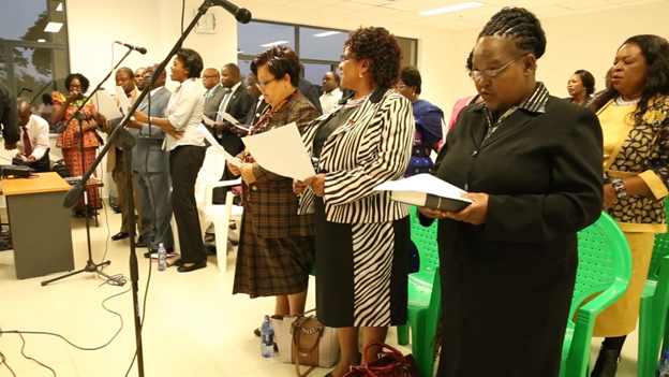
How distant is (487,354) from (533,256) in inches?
11.9

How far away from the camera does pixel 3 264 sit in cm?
383

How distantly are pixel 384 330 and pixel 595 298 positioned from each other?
0.81 meters

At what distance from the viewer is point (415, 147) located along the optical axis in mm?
3400

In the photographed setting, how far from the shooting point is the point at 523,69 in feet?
3.93

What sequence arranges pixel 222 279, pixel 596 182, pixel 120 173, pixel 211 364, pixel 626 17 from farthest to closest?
1. pixel 626 17
2. pixel 120 173
3. pixel 222 279
4. pixel 211 364
5. pixel 596 182

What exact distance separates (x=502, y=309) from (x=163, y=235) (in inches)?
130

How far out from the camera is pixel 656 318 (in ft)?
6.64

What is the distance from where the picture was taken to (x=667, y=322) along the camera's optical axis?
2.13 meters

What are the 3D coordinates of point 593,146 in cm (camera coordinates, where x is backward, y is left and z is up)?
(-113, -61, 10)

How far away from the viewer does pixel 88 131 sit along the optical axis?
523cm

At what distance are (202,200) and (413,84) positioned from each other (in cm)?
195

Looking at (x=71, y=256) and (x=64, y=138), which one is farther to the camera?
(x=64, y=138)

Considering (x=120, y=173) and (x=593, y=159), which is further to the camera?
(x=120, y=173)

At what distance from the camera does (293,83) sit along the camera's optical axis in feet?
7.46

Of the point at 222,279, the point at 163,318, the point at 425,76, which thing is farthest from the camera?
the point at 425,76

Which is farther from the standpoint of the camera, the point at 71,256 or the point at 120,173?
the point at 120,173

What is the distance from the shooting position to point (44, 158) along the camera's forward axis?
497 centimetres

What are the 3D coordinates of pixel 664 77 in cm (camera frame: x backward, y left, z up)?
(-178, -122, 41)

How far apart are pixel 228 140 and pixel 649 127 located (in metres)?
3.56

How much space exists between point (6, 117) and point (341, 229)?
2663 millimetres

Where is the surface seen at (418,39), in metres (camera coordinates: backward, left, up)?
(-9.81, -1.72, 3.05)

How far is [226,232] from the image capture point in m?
3.66
